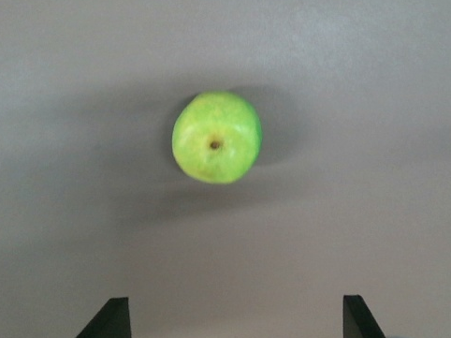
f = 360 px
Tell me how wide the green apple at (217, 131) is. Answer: roughly 7.5 cm
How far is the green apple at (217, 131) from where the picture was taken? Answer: 29.5 cm or so.
